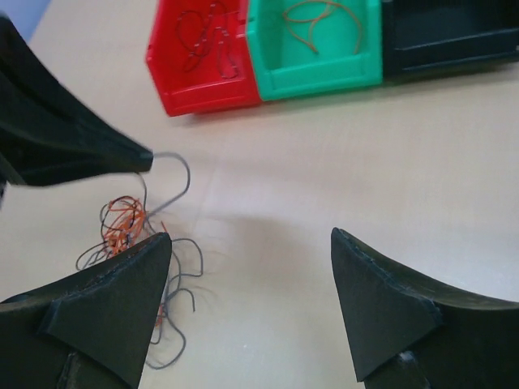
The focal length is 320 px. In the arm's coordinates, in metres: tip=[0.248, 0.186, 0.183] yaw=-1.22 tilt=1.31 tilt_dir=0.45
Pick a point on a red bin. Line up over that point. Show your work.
Red bin: pixel (207, 93)
Spot straight below the gripper: (319, 285)
Offset right in the picture ≈ -0.096 m
Offset up in the picture ≈ 0.206 m
Picture right, in the arm's axes = (cos(yaw), sin(yaw)) = (cos(-1.22), sin(-1.22)) = (0.344, -0.939)
Picture up, in the arm's axes = (-sin(yaw), cos(yaw)) = (0.939, 0.344)
Move = offset right * picture right + offset up * picture up = -0.096 * (0.344, -0.939) + 0.206 * (0.939, 0.344) = (0.160, 0.161) m
Goal = tip + move = (0.248, 0.186) + (0.160, 0.161) = (0.408, 0.347) m
Length of the move = sqrt(0.160^2 + 0.161^2) = 0.227 m
Already lined up (within 0.02 m)? 0.227 >= 0.02, so no
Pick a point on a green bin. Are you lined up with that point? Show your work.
Green bin: pixel (320, 79)
Spot straight below the gripper: (319, 285)
Offset right in the picture ≈ 0.027 m
Offset up in the picture ≈ 0.187 m
Picture right, in the arm's axes = (cos(yaw), sin(yaw)) = (cos(-1.22), sin(-1.22)) = (0.344, -0.939)
Picture up, in the arm's axes = (-sin(yaw), cos(yaw)) = (0.939, 0.344)
Move = offset right * picture right + offset up * picture up = 0.027 * (0.344, -0.939) + 0.187 * (0.939, 0.344) = (0.185, 0.039) m
Goal = tip + move = (0.248, 0.186) + (0.185, 0.039) = (0.433, 0.225) m
Length of the move = sqrt(0.185^2 + 0.039^2) = 0.189 m
Lined up (within 0.02 m)? 0.189 >= 0.02, so no
